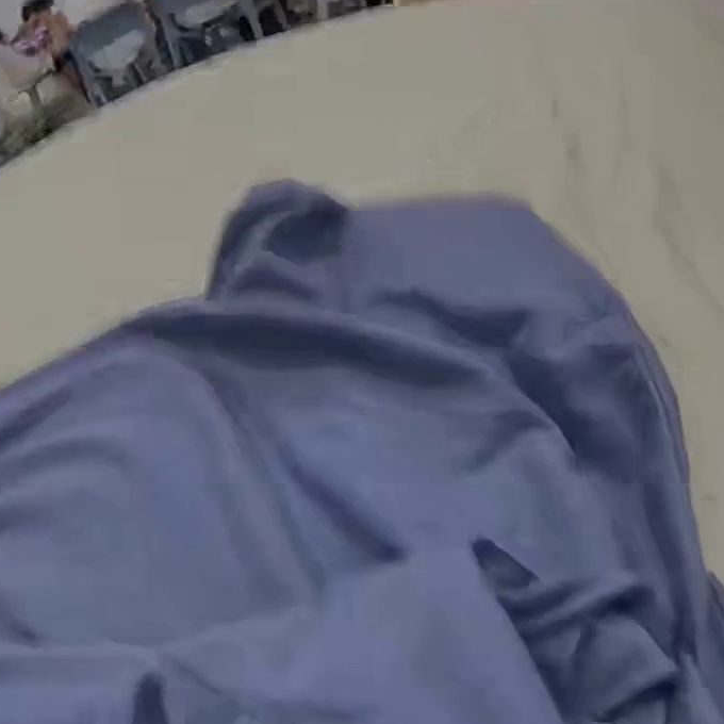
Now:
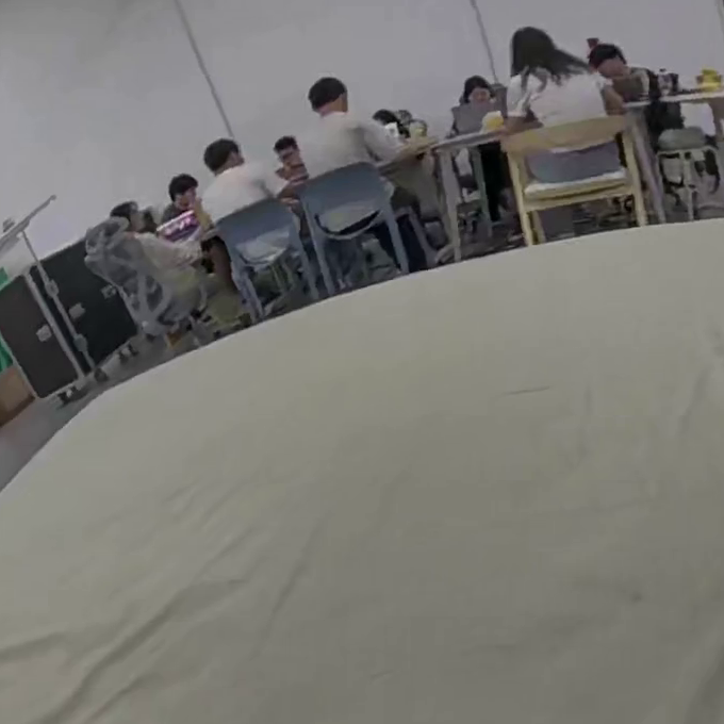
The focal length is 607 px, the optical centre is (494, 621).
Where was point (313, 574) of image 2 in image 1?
[49, 340]
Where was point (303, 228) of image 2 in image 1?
[159, 30]
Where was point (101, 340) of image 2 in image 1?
out of view
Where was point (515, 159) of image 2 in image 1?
out of view
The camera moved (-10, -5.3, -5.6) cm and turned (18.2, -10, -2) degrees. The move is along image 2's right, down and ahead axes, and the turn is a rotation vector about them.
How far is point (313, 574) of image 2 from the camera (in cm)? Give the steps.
Match in image 1: (49, 340)
Lens distortion: too large to triangulate
Depth by eye: about 48.5 cm
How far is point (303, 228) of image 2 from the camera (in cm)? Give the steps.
Match in image 1: (159, 30)
Lens distortion: too large to triangulate
Depth by eye: about 279.4 cm
